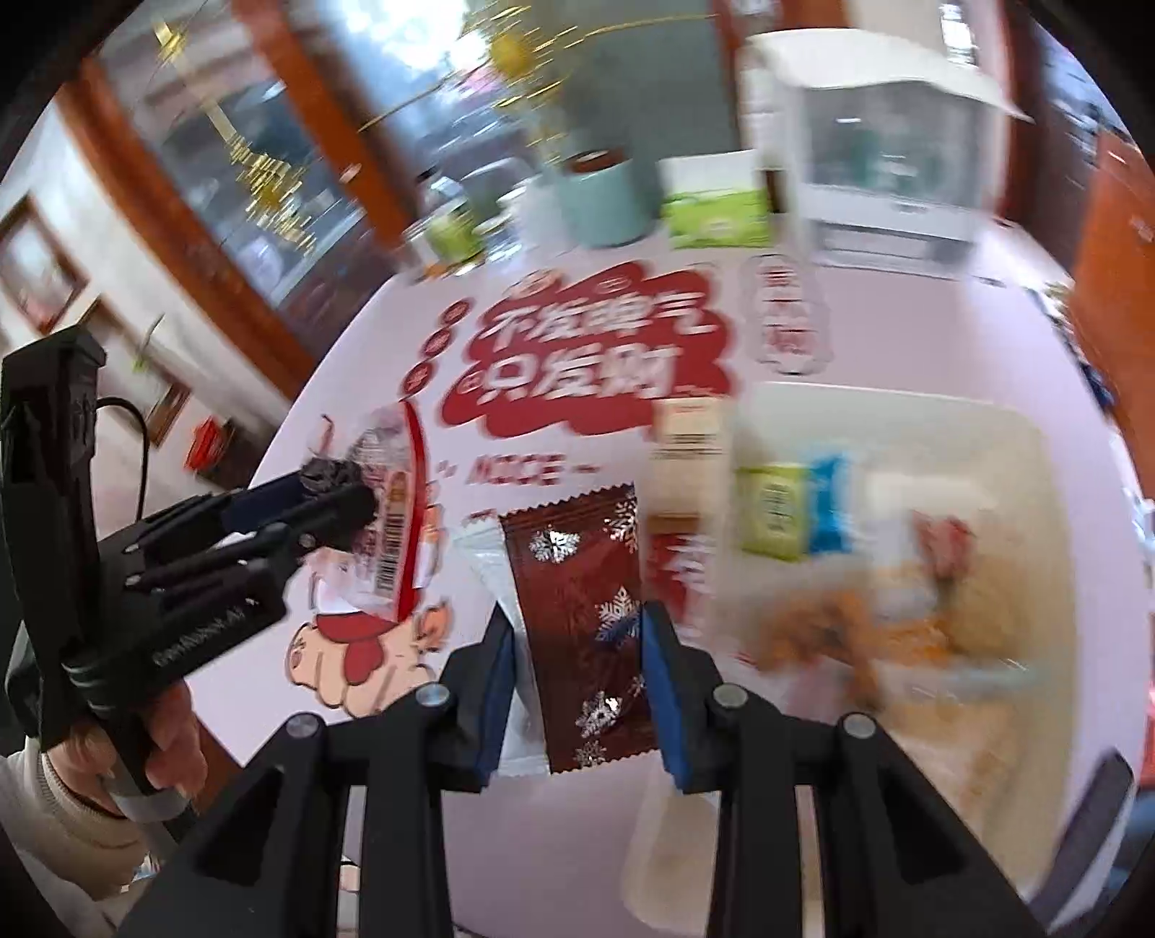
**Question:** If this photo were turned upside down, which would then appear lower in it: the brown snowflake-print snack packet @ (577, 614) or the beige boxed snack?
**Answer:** the beige boxed snack

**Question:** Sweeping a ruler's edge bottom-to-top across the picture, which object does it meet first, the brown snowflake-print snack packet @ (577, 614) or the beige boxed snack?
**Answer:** the brown snowflake-print snack packet

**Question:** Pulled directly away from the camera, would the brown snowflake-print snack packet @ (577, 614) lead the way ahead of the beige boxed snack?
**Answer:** no

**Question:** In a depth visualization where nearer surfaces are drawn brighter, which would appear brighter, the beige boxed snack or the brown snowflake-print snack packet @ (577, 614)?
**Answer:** the brown snowflake-print snack packet

